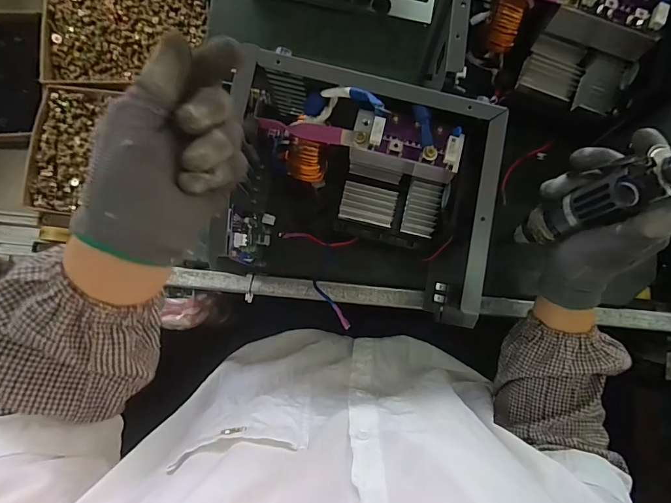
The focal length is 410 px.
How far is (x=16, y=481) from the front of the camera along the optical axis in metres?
0.256

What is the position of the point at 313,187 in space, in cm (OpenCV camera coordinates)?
(-2.3, -7.1, 45.8)

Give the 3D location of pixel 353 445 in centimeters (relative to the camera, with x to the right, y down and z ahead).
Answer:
(1.3, 13.8, 29.1)

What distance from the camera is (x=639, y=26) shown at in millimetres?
360

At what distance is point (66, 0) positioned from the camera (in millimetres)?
560

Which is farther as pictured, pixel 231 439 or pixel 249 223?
pixel 249 223

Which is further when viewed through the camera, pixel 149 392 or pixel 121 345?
pixel 149 392

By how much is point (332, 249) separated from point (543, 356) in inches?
9.52

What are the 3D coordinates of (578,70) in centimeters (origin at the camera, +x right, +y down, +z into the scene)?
(26.8, -20.0, 42.9)

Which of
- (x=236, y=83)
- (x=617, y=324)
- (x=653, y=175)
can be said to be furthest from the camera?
(x=617, y=324)

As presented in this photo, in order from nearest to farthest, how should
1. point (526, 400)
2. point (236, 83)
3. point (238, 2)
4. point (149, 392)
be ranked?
point (236, 83), point (526, 400), point (238, 2), point (149, 392)

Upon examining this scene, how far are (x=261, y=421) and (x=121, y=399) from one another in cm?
10.9

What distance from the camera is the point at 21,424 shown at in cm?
29.4

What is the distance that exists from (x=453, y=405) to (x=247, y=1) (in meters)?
0.520

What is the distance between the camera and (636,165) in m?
0.269

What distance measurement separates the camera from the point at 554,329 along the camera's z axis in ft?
1.174

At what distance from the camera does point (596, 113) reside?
0.424 meters

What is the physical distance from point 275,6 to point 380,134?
11.18 inches

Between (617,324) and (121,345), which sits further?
(617,324)

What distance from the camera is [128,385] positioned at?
31.7 centimetres

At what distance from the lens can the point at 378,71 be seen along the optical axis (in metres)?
0.491

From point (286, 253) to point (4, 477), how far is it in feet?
0.954

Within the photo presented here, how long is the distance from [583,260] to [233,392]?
1.134 feet
